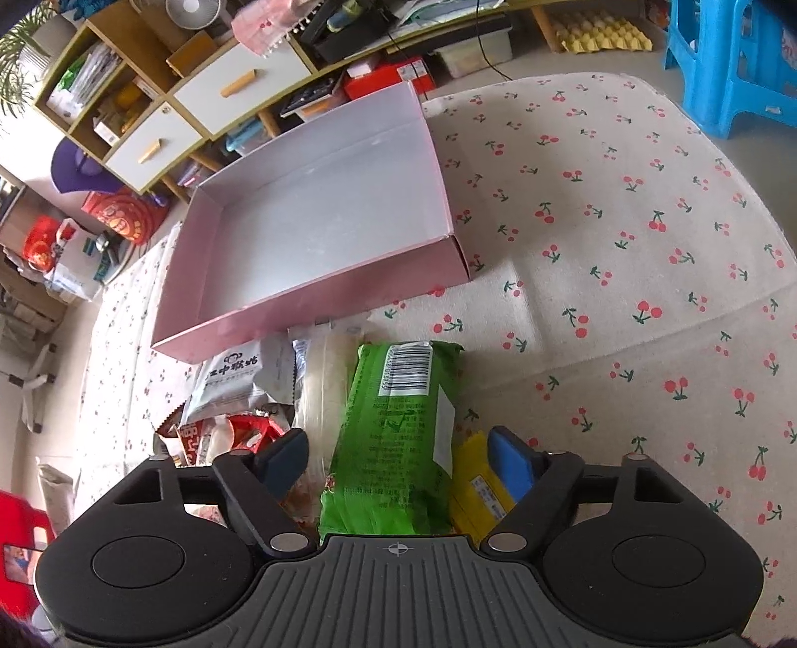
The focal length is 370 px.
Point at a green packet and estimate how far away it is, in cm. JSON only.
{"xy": [399, 439], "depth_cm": 14.0}
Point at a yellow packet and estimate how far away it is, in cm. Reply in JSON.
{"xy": [478, 494], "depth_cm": 15.1}
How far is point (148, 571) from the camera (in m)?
0.04
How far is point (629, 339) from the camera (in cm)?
16.8
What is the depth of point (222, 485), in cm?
7.5
